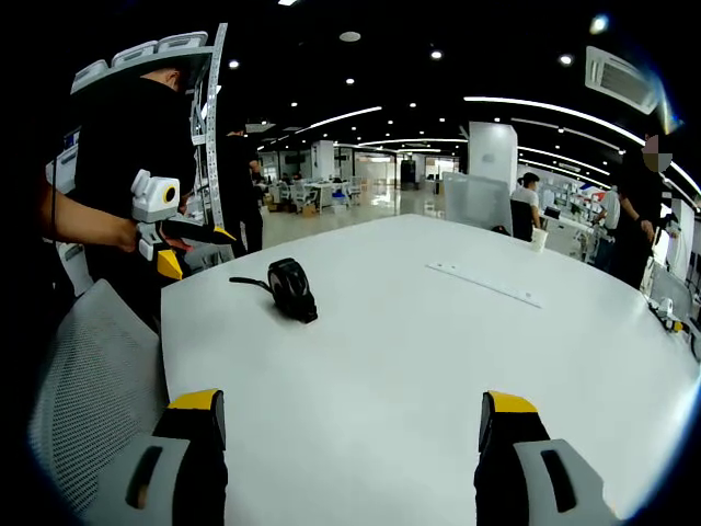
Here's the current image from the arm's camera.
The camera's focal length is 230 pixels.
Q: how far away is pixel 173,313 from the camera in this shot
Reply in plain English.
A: Roughly 375 mm.
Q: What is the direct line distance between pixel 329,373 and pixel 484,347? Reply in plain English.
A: ~213 mm
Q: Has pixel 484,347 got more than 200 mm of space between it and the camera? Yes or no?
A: yes
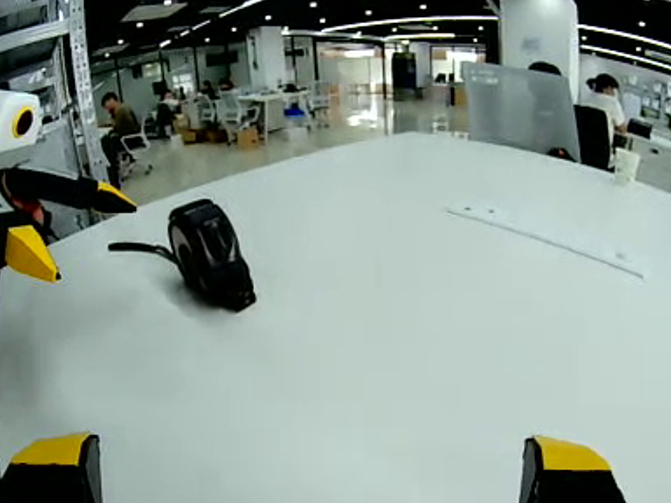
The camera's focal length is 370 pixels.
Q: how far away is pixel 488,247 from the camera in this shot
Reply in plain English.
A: Roughly 383 mm.
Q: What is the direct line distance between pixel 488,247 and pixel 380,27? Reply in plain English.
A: ~6017 mm
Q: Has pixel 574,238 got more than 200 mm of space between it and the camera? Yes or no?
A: yes
